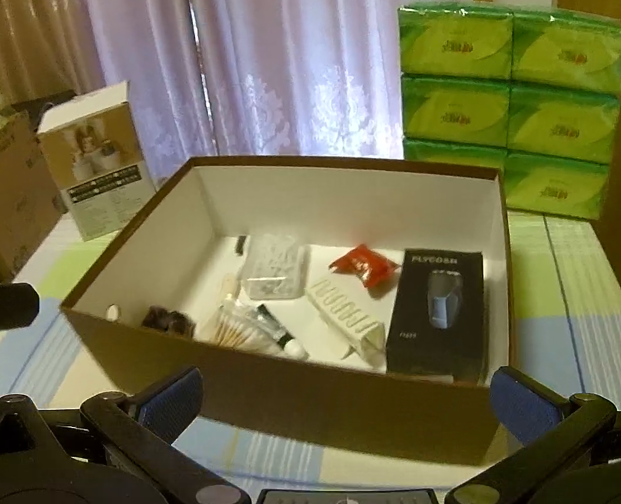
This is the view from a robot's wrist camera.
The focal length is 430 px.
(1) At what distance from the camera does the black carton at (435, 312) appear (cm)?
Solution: 35.6 cm
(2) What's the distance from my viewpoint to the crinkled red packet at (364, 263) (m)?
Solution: 0.443 m
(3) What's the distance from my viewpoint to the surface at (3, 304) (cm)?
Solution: 14.7 cm
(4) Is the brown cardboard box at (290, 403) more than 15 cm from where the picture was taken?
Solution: Yes
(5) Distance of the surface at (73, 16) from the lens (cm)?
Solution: 122.6 cm
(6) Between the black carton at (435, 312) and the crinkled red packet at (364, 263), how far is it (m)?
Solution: 0.108 m
